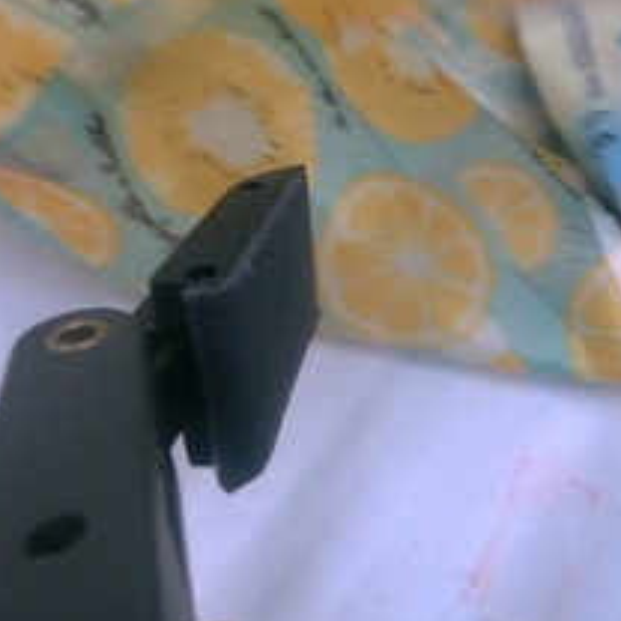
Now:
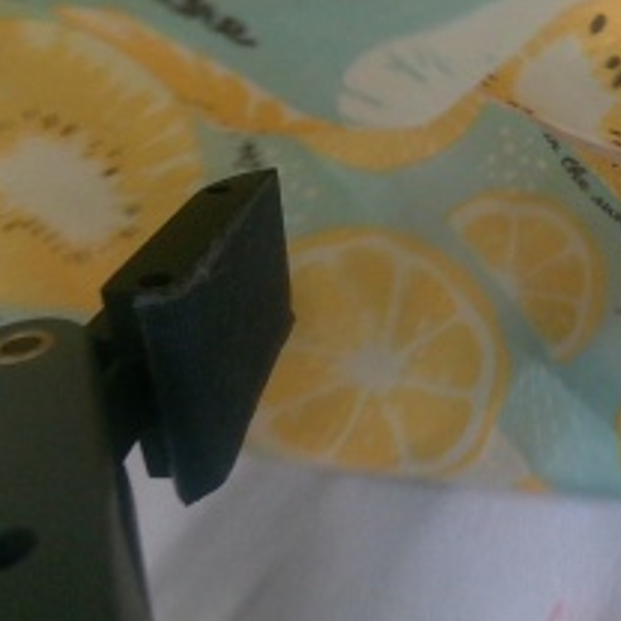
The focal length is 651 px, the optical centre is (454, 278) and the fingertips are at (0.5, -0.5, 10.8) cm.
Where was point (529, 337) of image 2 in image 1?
[507, 257]
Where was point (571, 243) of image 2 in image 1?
[533, 196]
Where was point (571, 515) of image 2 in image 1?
[534, 383]
